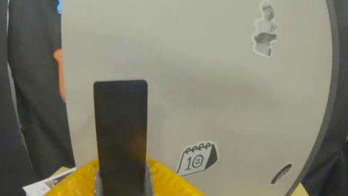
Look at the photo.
**Question:** Depth ordering question: the flat handle seen at (120, 148) in front of the printed paper seen at (46, 184) relative to the camera?
**Answer:** yes

**Question:** dist the flat handle seen at (120, 148) to the spot at pixel (196, 32) in m? Roughly is fine.
**Answer:** 0.11 m

**Question:** From where this photo was taken, how far away is the spot at pixel (187, 35) in m? Roughly is fine.
**Answer:** 0.15 m

